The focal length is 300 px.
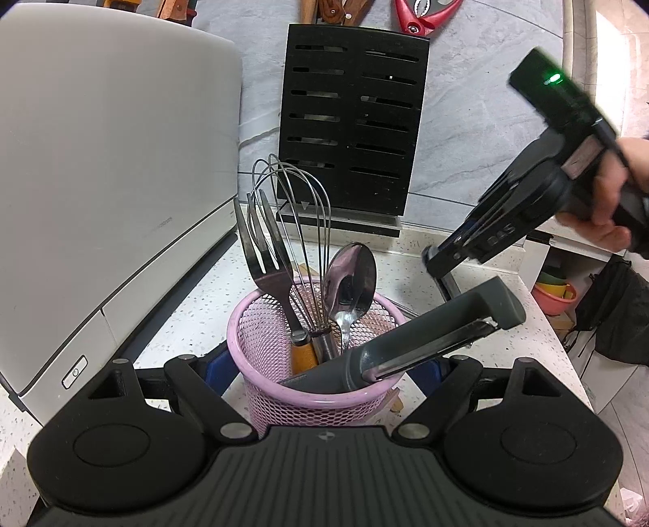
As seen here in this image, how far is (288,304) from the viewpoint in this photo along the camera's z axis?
154mm

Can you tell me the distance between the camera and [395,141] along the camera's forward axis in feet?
1.051

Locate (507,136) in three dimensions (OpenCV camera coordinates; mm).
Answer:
(248, -187, 334)

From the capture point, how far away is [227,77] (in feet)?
0.958

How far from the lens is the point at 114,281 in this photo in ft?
0.625

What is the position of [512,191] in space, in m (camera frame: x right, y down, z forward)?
(0.124, -0.054, 0.170)

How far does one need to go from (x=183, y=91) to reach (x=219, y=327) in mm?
227

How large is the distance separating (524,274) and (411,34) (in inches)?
37.04

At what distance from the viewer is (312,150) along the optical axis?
1.112 feet

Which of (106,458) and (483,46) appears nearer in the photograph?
(106,458)

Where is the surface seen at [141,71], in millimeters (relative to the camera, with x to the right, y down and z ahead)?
(-139, -151, 159)

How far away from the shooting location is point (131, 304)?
21.6 cm

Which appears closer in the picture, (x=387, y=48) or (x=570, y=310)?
(x=387, y=48)

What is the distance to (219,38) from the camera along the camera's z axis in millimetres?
244

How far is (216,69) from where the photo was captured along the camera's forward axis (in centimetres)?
26.2

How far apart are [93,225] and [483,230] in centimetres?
26.0

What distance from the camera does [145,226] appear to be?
0.729ft

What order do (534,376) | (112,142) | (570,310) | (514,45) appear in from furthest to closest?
(570,310) > (514,45) > (112,142) > (534,376)

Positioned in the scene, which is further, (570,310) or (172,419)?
(570,310)

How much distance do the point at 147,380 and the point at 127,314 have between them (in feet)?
0.544

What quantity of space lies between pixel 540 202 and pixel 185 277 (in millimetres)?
342

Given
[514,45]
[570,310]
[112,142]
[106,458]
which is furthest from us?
[570,310]

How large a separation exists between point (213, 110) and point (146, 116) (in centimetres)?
11.7
